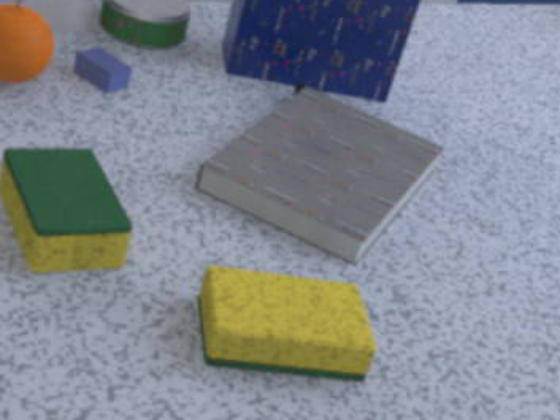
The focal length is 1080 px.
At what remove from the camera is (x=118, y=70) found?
92.6 centimetres

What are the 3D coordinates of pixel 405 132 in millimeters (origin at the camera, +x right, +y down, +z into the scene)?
(112, -69, 961)

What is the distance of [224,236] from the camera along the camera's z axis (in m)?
0.789

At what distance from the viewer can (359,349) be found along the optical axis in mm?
672

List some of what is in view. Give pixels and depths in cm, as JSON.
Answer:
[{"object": "block", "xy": [102, 70], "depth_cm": 92.3}, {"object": "book", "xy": [321, 173], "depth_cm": 85.8}]

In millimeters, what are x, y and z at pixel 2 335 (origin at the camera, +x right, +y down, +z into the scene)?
(-164, 74, 642)

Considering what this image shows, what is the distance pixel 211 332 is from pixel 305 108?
343 millimetres

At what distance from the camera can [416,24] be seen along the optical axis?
127.0cm

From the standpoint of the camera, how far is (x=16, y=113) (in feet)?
2.829

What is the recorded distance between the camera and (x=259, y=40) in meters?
1.007

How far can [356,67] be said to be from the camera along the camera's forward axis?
103.4cm

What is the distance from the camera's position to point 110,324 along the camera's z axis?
2.215 ft
